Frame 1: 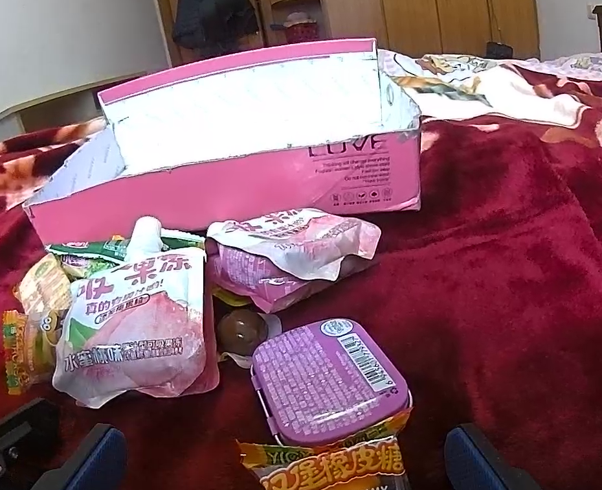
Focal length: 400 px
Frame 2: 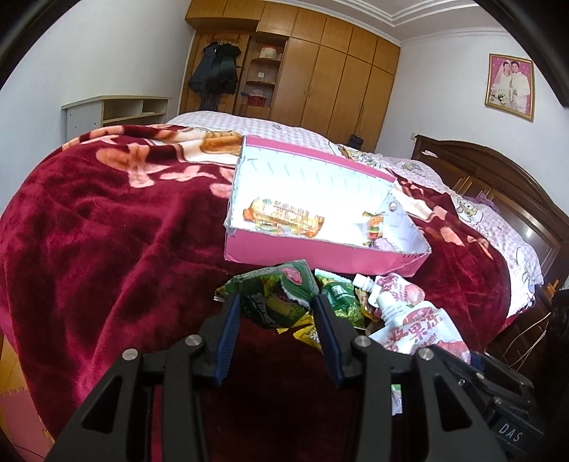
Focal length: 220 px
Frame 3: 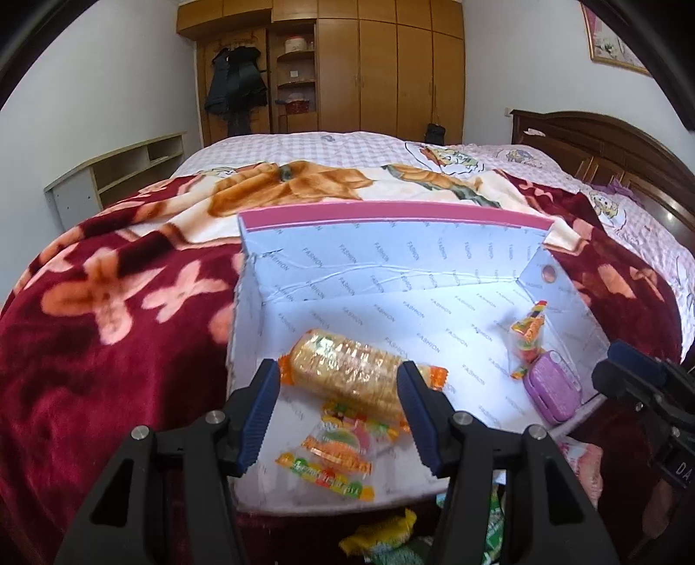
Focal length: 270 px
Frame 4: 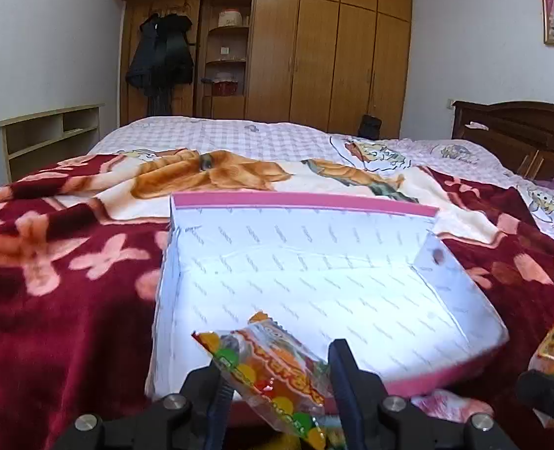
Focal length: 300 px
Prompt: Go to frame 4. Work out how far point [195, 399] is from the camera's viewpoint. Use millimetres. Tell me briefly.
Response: About 75 millimetres.

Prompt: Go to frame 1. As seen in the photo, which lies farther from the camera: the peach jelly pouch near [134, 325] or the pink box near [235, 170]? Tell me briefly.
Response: The pink box, by depth.

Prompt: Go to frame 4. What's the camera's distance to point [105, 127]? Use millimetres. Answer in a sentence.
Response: The depth is 2629 millimetres.

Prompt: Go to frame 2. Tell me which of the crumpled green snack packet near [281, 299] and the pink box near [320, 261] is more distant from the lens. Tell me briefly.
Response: The pink box, I'd say.

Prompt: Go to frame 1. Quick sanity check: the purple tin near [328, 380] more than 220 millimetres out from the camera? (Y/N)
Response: N

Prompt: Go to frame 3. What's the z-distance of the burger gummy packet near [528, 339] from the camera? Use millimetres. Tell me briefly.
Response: Around 160 millimetres.

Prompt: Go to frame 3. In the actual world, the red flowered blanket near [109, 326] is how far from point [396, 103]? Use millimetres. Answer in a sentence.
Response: They're about 2920 millimetres apart.

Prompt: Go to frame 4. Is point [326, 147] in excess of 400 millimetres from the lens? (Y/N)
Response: Y

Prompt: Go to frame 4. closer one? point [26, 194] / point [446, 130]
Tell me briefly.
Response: Should be point [26, 194].

